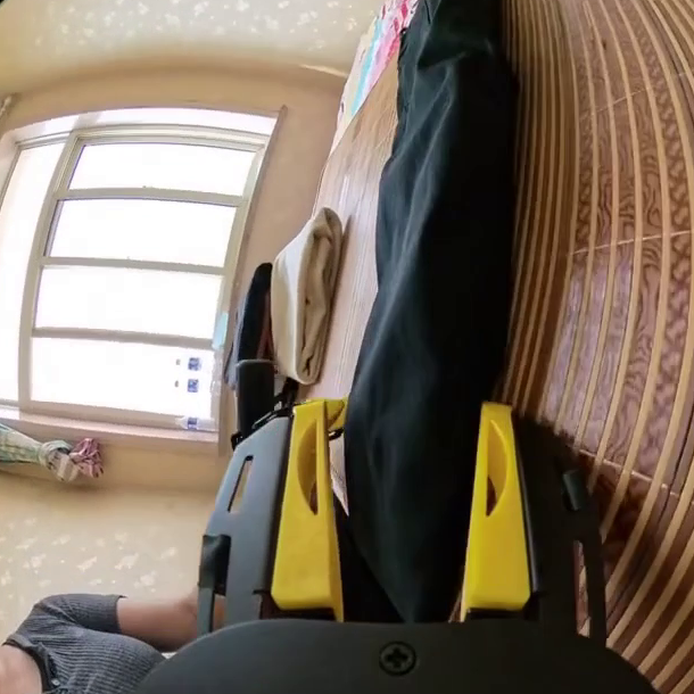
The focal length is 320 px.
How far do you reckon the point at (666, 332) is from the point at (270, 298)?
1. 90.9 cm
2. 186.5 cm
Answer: 1. 90.9 cm
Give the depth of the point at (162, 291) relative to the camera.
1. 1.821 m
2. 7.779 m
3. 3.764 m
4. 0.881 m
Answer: 1. 1.821 m
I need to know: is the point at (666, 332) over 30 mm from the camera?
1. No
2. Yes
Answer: 2. Yes
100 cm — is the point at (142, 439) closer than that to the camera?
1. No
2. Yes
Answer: 1. No
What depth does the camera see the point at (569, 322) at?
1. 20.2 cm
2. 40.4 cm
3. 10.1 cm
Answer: 3. 10.1 cm
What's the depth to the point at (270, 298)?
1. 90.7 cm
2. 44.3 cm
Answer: 1. 90.7 cm
